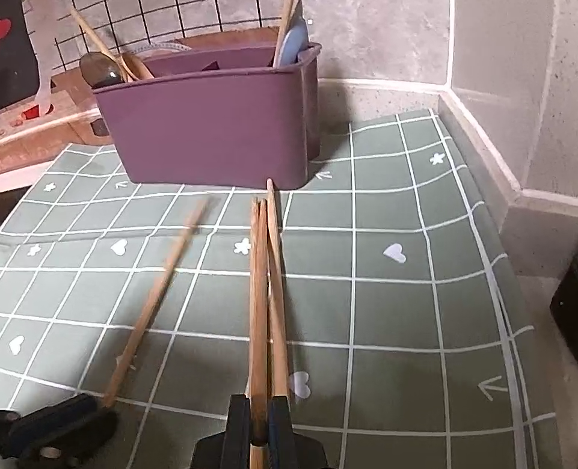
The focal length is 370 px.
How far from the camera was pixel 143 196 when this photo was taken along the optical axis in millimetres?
319

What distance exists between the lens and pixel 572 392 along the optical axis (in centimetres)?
14.8

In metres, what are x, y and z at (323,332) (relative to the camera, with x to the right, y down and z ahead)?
(0.019, 0.051, 0.192)

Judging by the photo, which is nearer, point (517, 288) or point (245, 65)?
point (517, 288)

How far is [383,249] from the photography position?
23.5 centimetres

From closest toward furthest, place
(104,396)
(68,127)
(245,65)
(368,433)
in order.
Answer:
(368,433) → (104,396) → (245,65) → (68,127)

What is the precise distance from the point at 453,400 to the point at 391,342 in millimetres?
45

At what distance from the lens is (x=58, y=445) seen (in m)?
0.12

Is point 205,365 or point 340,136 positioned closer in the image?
point 205,365

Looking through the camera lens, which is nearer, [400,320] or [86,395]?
[86,395]

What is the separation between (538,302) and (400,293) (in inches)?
3.79

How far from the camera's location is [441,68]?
33.2 centimetres

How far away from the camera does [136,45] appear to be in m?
0.35

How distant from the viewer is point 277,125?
26.2 cm

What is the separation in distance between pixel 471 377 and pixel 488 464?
4.6cm

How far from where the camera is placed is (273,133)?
0.27 metres

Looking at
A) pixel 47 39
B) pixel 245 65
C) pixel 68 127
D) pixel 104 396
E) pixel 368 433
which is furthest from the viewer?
pixel 68 127

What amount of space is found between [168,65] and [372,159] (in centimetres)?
21.1

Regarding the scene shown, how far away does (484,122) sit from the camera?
0.834 ft

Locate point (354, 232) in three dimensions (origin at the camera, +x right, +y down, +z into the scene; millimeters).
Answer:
(45, -2, 251)

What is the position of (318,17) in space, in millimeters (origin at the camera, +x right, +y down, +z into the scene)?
(32, -216, 320)

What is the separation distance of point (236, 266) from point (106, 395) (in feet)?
0.37

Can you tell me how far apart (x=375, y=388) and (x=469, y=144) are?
0.20 m
